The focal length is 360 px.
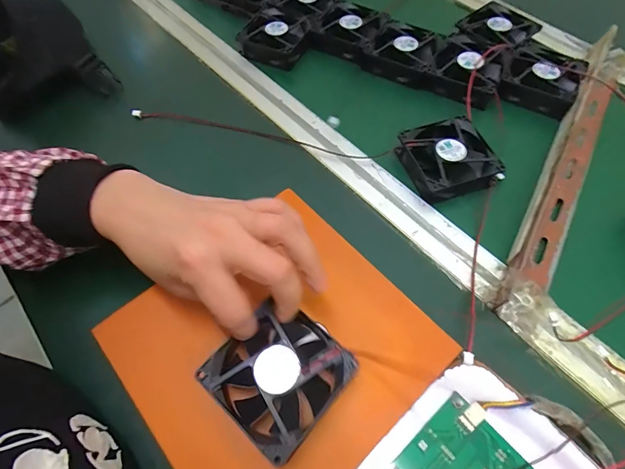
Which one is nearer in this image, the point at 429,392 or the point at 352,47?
the point at 429,392

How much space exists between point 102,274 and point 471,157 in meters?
0.37

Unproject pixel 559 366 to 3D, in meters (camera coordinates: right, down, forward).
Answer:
(0.193, 0.104, 0.280)

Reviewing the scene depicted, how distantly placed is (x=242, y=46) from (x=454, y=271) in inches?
15.36

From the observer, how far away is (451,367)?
264 millimetres

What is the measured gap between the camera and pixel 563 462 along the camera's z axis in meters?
0.23

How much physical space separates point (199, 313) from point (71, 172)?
5.53 inches

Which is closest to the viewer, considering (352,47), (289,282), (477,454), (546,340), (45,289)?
(289,282)

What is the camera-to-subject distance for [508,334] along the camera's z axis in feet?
0.96

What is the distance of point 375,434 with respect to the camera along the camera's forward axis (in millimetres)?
245

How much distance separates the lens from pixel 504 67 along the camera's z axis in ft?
1.36

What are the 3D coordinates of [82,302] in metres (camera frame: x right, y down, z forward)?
(-0.213, 0.063, 0.331)

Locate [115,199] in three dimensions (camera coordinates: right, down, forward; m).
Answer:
(-0.132, -0.023, 0.239)

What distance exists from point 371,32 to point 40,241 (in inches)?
16.85

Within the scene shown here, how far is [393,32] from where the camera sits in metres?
0.45

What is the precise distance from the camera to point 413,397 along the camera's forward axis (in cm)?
25.6

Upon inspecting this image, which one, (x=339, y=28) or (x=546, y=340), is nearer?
(x=546, y=340)

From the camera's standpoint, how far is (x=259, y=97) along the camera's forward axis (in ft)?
1.45

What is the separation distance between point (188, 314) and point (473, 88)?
1.218 feet

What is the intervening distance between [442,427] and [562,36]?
0.50 metres

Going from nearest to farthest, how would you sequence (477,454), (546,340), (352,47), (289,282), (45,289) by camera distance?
(289,282) < (477,454) < (546,340) < (45,289) < (352,47)

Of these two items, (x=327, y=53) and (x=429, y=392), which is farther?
(x=327, y=53)

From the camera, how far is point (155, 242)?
218mm
